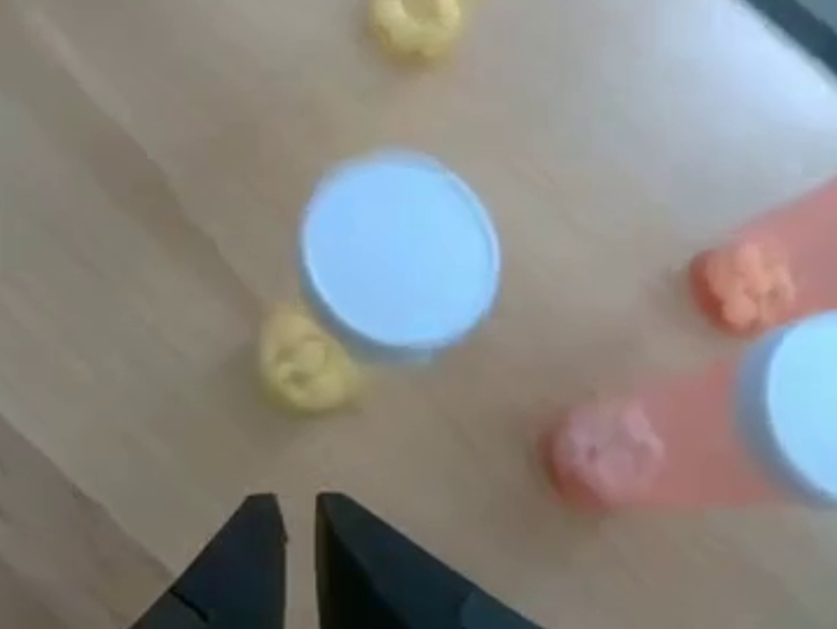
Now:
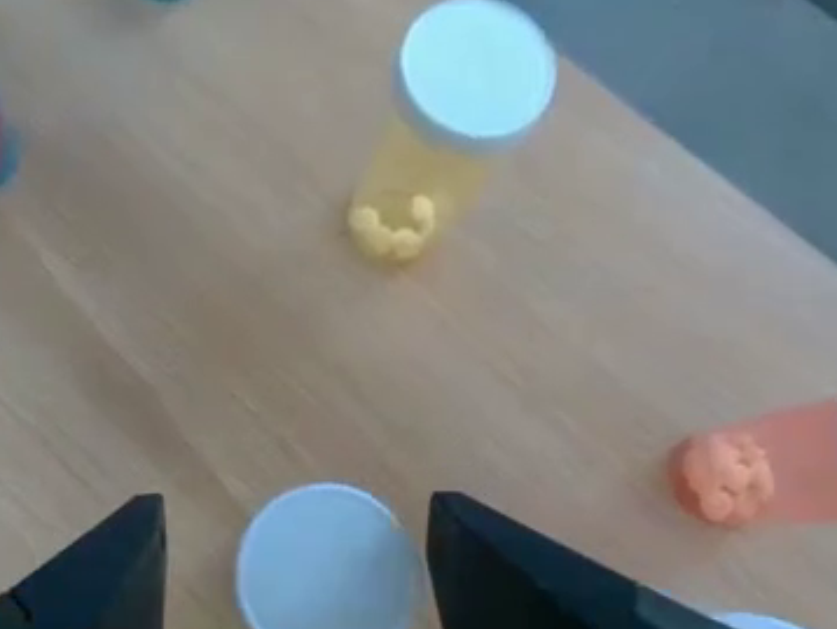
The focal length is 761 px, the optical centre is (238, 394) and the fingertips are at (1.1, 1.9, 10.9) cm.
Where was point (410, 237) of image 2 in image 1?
[433, 28]
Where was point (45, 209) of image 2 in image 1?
out of view
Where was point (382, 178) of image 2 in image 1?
out of view
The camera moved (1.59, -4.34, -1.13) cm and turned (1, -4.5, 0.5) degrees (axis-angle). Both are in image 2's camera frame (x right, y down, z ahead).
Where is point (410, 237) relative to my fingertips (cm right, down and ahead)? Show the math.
Match in image 1: (433, 28)
Lens distortion: small
Without the rotation = (433, 28) rotated by (-1, 4.5, -0.5) degrees = (493, 34)
Shift in y = 34 − 237 = -203 px
Pixels from centre = 34 − 394 = -360 px
Depth = (focal length × move down − pixels from centre × move ahead) ÷ shift = (761 × (-4.34) − (-360) × (-1.13)) ÷ (-203) = (-3302.74 − 406.8) ÷ (-203) = -3709.54 ÷ (-203) = 18.3 cm
Right of the camera = (x − centre x) × depth ÷ focal length = (410 − 238) × 18.3 ÷ 761 = 4.1 cm
Down from the camera = (y − centre y) × depth ÷ focal length = (237 − 394) × 18.3 ÷ 761 = -3.8 cm
From the fingertips = (right, down, depth) − fingertips = (4.1, -3.8, 18.3) − (1.1, 1.9, 10.9) = (3.0, -5.7, 7.4) cm
If I closed now, would that point be between the fingertips? no
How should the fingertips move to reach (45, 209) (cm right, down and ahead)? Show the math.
Match in image 1: out of view, so can't triangulate
Depth ≈ 18.3 cm
Right of the camera = (x − centre x) × depth ÷ focal length = (45 − 238) × 18.3 ÷ 761 = -4.6 cm
Down from the camera = (y − centre y) × depth ÷ focal length = (209 − 394) × 18.3 ÷ 761 = -4.4 cm
From the fingertips = (right, down, depth) − fingertips = (-4.6, -4.4, 18.3) − (1.1, 1.9, 10.9) = (-5.7, -6.3, 7.4) cm
If I closed now, would that point be between the fingertips? no
